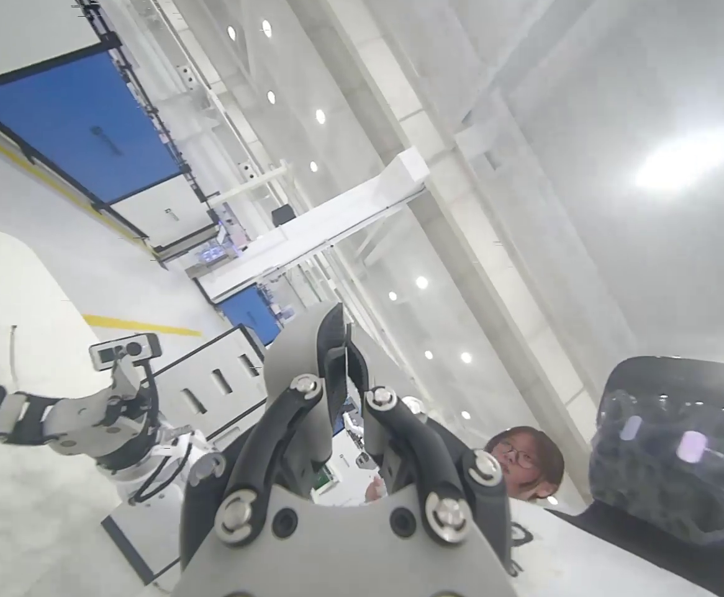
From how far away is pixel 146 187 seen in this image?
105.40 inches

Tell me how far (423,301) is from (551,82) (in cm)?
274.1

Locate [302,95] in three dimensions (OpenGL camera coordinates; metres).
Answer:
(-0.803, 2.719, -3.964)

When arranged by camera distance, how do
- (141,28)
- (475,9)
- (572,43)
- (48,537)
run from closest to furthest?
(48,537) → (572,43) → (475,9) → (141,28)

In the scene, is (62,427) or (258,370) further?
(258,370)

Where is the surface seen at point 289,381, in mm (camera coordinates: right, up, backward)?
(-26, -30, -99)

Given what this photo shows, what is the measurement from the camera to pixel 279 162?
483.0 cm

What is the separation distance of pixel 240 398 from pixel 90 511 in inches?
52.25

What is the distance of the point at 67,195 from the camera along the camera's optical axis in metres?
2.18

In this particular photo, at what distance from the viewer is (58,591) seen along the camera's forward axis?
0.24m

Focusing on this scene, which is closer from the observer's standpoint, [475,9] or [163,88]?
[475,9]

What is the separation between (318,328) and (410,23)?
3.79 m

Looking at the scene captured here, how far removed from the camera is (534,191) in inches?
104.83

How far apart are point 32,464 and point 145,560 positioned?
203mm

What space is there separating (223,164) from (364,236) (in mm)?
2451

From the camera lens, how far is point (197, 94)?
169.14 inches

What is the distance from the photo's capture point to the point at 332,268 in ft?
17.32

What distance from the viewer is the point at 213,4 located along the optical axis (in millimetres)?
4158

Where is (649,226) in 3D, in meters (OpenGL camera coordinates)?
(1.955, 0.490, -2.064)

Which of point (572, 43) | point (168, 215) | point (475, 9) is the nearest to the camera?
point (572, 43)

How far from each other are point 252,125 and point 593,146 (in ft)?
15.14

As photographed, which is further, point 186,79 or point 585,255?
point 186,79

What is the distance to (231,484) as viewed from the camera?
6.1cm
